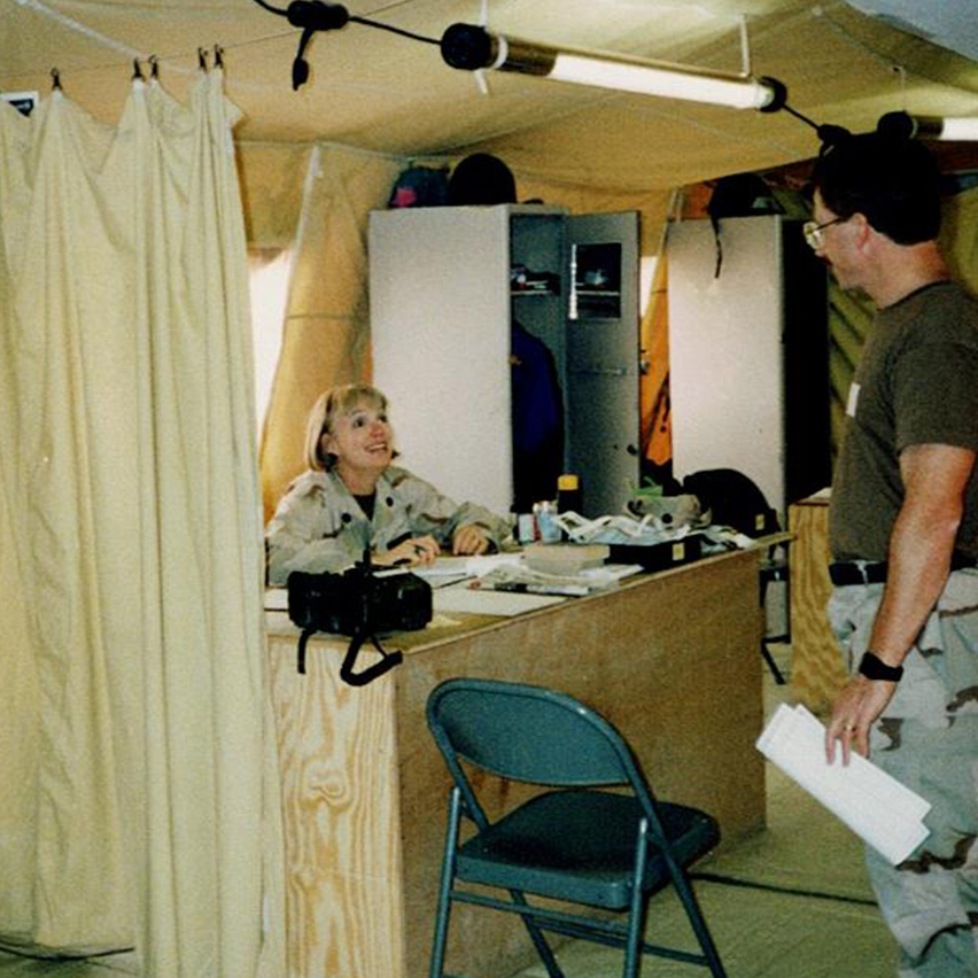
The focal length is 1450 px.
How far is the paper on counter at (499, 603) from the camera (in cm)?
351.0
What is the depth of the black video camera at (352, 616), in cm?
316.6
